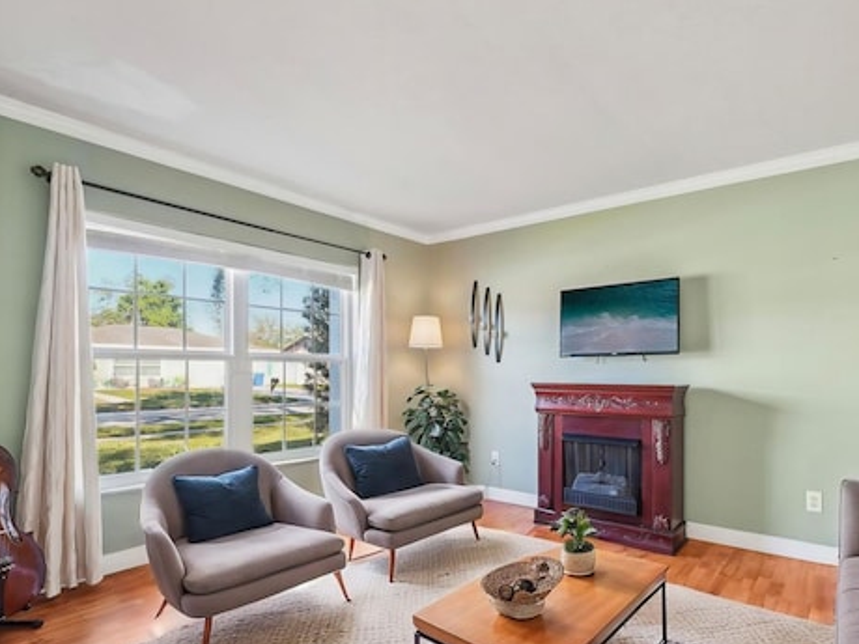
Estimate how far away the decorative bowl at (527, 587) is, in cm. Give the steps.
Endpoints: (480, 579), (561, 579)
Physical span ≈ 29.9 cm
Span in the image = 561 - 480 = 81 px
Focal length ≈ 500 px
Depth = focal length * physical span / span in the image = 500 * 29.9 / 81 = 184.6 cm
